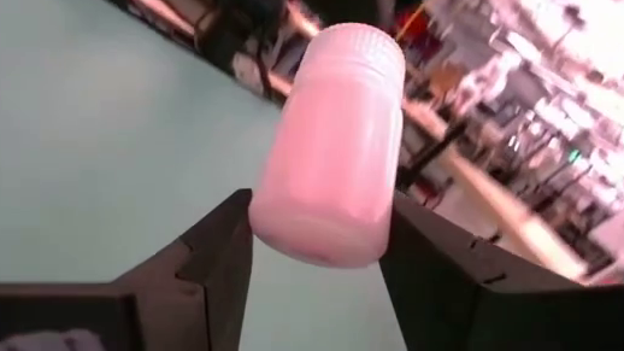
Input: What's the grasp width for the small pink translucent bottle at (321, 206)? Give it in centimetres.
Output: Something like 3.1cm.
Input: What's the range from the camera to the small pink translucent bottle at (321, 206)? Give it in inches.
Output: Around 3.3in.
